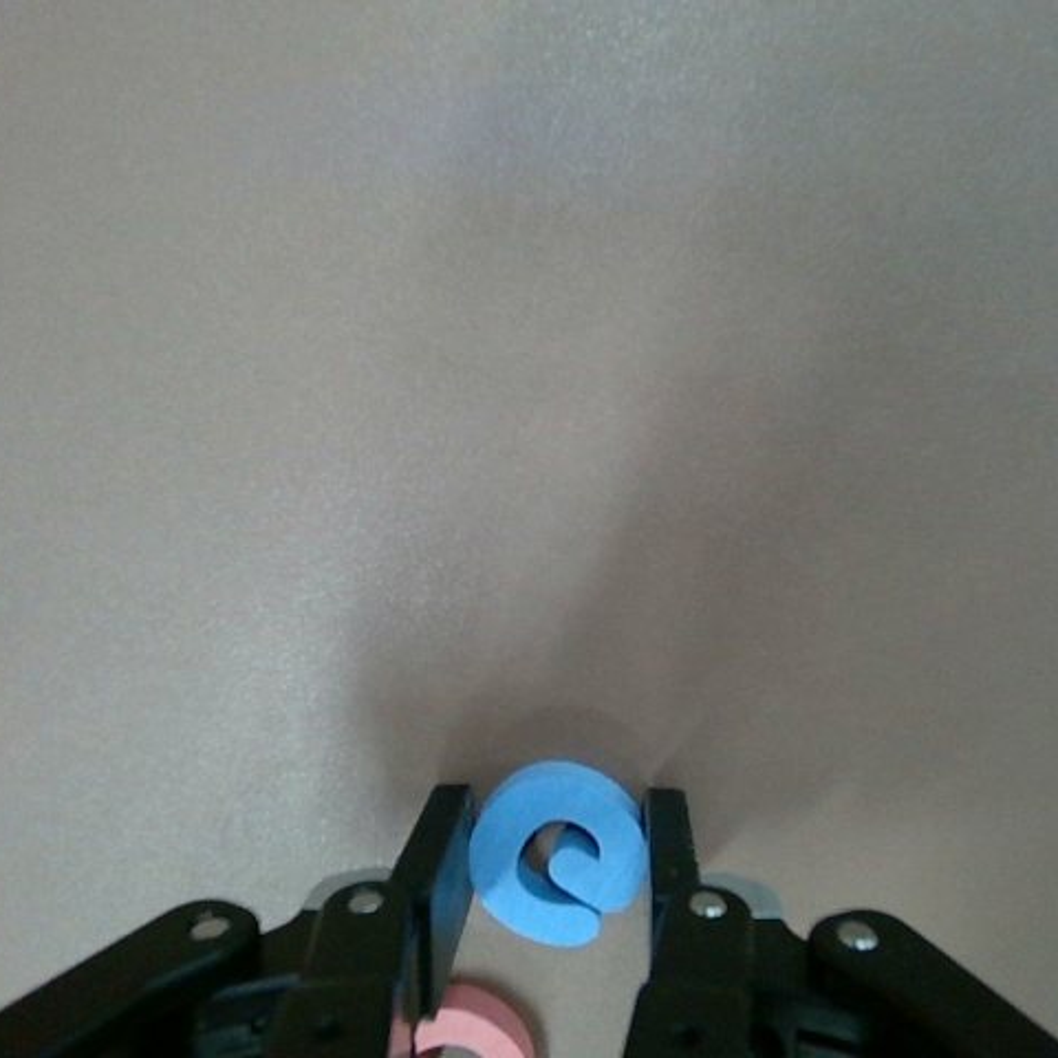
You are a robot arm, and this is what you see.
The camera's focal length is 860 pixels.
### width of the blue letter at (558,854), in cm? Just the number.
3.2

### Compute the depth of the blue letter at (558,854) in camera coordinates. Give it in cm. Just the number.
14.9

